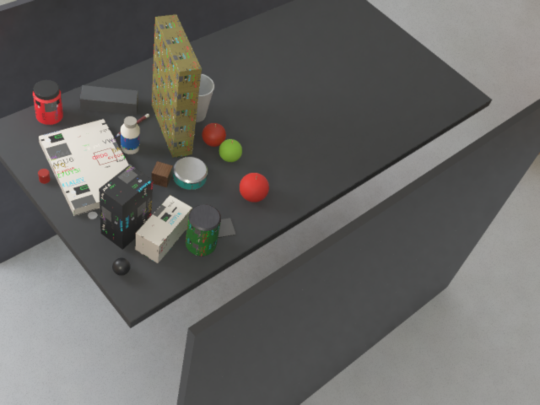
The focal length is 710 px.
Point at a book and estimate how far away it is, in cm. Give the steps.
Location: (83, 162)
Edge pixels: (56, 177), (119, 148)
Size in the image = sqrt((119 - 56)^2 + (177 - 148)^2) = 69 px
True size ≈ 17.3 cm
Distance = focal length * true size / size in the image = 710 * 17.3 / 69 = 178.0 cm
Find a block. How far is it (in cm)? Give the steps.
Location: (109, 99)
Edge pixels: (80, 97), (137, 102)
Size in the image = sqrt((137 - 80)^2 + (102 - 97)^2) = 57 px
True size ≈ 14.8 cm
Distance = focal length * true size / size in the image = 710 * 14.8 / 57 = 184.4 cm
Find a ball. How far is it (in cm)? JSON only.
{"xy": [121, 267], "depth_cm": 156.1}
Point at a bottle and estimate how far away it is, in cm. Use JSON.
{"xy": [130, 136], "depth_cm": 175.8}
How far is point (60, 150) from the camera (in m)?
1.749
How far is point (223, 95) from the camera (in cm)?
199.7
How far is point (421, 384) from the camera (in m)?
2.488
